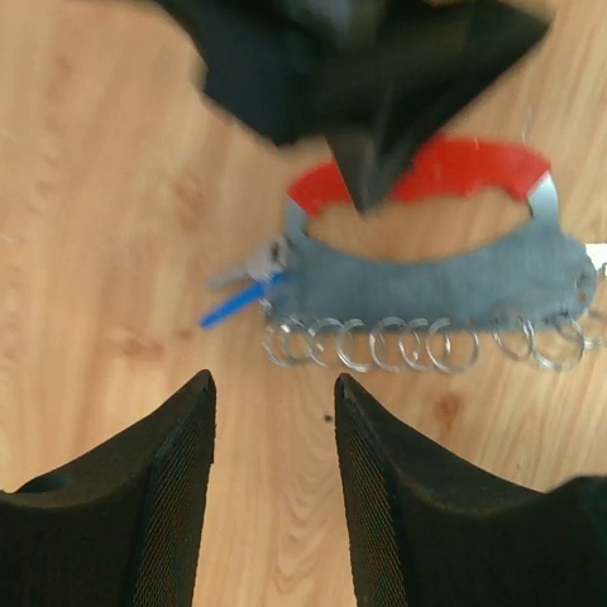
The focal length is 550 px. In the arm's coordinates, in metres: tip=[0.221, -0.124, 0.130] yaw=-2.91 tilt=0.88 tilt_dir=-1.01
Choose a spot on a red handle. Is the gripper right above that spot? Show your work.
Red handle: at (463, 165)
Going straight down, the gripper lands at: (366, 335)
Error right in the picture ≈ 0.042 m
Error up in the picture ≈ 0.078 m
Picture right, in the arm's axes = (cos(yaw), sin(yaw)) = (cos(-2.91), sin(-2.91)) = (-0.973, -0.230)
Picture up, in the arm's axes = (-sin(yaw), cos(yaw)) = (0.230, -0.973)
Move = error right · picture right + error up · picture up = 0.042 · (-0.973, -0.230) + 0.078 · (0.230, -0.973) = (-0.023, -0.086) m
Target = tip + move = (0.221, -0.124) + (-0.023, -0.086) = (0.198, -0.210) m
Length of the move = √((-0.023)² + (-0.086)²) = 0.089 m
Lined up (within 0.02 m)? 0.089 ≥ 0.02, so no
